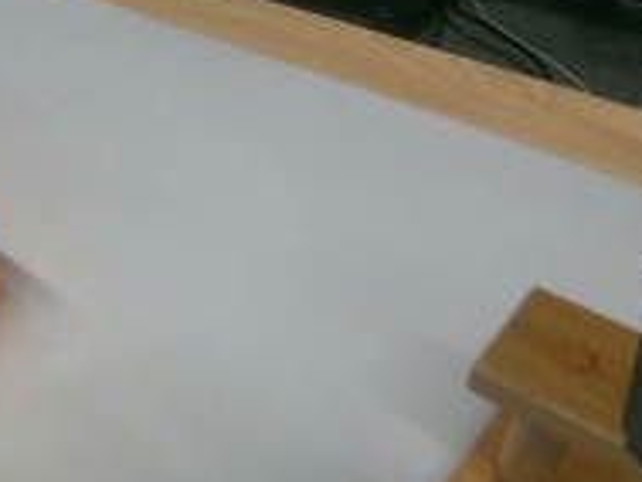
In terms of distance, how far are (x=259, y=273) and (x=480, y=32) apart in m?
1.62

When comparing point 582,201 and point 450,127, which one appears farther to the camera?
point 450,127

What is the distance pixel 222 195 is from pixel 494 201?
12.8cm

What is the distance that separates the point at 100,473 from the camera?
250mm

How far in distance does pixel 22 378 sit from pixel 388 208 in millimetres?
184

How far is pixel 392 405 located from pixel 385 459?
0.075 ft

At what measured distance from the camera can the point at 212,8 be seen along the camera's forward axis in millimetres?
562

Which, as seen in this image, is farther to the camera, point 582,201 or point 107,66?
point 107,66

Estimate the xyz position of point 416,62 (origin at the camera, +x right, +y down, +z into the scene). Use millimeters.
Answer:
(59, -116, 501)

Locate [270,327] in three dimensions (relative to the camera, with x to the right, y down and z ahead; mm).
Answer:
(-22, 36, 303)

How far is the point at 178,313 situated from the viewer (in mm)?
306

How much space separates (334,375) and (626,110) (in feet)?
0.90

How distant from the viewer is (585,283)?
0.33 m

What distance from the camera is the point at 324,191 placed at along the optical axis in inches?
14.50

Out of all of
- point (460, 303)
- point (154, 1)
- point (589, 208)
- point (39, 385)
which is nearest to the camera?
point (39, 385)

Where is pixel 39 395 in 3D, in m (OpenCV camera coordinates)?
(-0.109, 0.060, 0.272)

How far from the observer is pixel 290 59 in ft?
1.65

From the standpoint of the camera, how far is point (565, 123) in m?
0.45

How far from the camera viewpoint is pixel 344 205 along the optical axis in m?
0.36

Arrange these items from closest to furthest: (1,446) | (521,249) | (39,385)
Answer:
1. (1,446)
2. (39,385)
3. (521,249)

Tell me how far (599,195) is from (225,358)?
19.5 centimetres

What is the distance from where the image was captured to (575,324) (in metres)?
0.20
